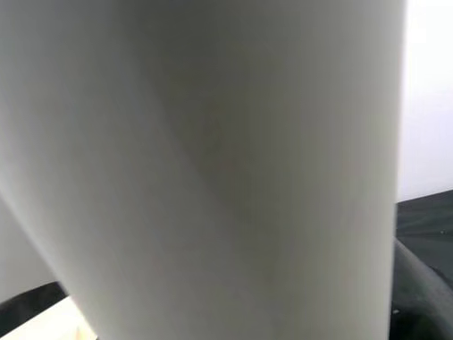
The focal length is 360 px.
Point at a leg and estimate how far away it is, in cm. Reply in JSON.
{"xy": [207, 196], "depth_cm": 4.8}
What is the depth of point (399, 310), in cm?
6.5
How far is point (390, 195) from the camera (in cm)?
6.0
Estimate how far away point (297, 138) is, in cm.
4.6
